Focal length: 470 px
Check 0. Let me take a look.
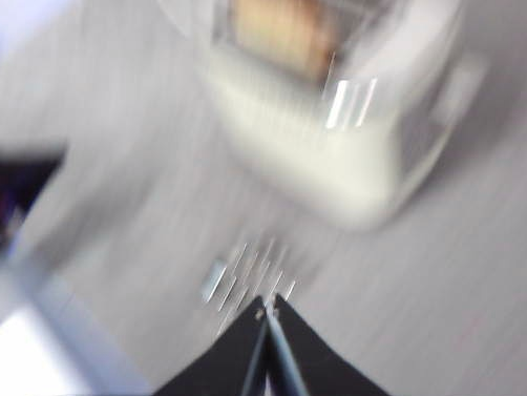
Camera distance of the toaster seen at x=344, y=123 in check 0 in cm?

Approx. 39.9 cm.

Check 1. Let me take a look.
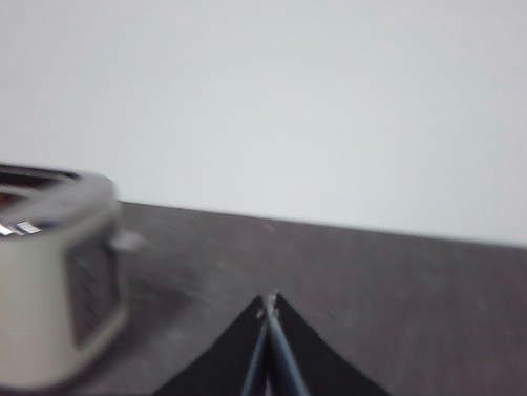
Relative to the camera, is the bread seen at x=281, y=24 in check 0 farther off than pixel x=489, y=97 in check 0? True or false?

False.

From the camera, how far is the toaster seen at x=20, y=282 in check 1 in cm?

Approx. 38.1 cm.

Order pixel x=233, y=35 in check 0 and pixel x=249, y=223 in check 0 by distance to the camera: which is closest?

Pixel x=233, y=35 in check 0.

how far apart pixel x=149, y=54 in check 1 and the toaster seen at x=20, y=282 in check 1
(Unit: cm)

Approx. 51.9 cm.

